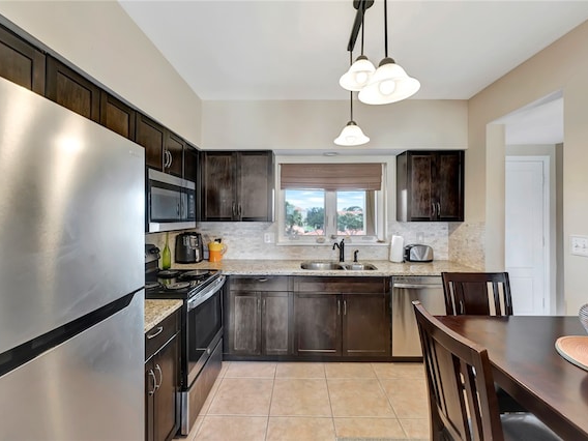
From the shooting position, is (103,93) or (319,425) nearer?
(103,93)

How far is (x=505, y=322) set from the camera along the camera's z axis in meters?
1.50

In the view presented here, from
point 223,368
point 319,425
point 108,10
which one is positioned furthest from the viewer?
point 223,368

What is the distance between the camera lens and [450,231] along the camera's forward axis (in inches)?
129

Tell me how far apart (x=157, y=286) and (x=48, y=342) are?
4.51 feet

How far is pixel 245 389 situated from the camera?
7.71 ft

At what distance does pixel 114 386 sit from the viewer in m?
1.00

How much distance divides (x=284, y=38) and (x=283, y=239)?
2.13m

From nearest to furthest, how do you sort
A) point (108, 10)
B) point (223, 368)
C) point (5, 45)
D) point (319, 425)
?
point (5, 45) < point (108, 10) < point (319, 425) < point (223, 368)

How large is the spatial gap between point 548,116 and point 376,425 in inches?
122

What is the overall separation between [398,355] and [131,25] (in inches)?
132

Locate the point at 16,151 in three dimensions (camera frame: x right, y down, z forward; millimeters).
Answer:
(-614, -152, 627)

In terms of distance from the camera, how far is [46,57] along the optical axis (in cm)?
119

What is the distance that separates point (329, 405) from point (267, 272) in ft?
3.94

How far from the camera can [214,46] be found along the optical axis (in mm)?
2053

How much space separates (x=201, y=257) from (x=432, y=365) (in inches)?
104

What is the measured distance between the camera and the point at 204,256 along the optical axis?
3321 mm

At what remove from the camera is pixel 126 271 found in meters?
1.07

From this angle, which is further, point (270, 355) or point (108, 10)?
point (270, 355)

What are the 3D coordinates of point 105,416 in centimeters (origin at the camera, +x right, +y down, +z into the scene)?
(-63, 66, 95)

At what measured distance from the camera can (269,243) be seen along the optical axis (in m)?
3.41

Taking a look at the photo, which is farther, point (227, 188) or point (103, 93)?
point (227, 188)

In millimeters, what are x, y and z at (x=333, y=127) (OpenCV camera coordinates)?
(432, -999, 3039)
